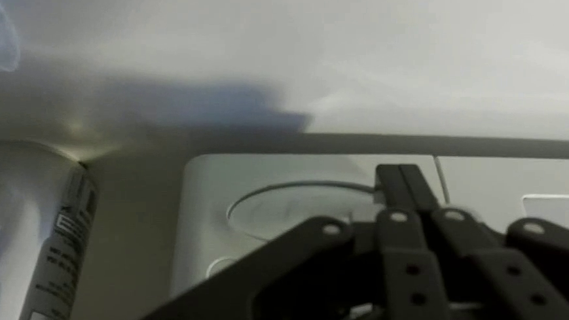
Question: Range to the silver can at (8, 262)? Give it in millimeters.
Answer: 166

Question: What's the straight distance from the wide oval-edged button at (283, 209) over to the point at (135, 91)? Give it in millimeters.
Answer: 72

Question: What's the camera's distance to the wide oval-edged button at (283, 209)? Give it in millimeters.
Answer: 173

Question: Say the depth of the point at (91, 130). Give it in millimeters.
Answer: 200

Question: Can you tell how far the point at (260, 222) is from the camera? Give it in millimeters.
Answer: 169

Question: Give the 3D distance separating the silver can at (8, 262) and the point at (50, 32). Give it in millimeters.
Answer: 78

Question: What's the camera depth reading for the point at (385, 162)? Give it in millimeters.
Answer: 189

Question: how far away is the point at (247, 201) from the camera in this shot
Give it in millimeters.
Answer: 174

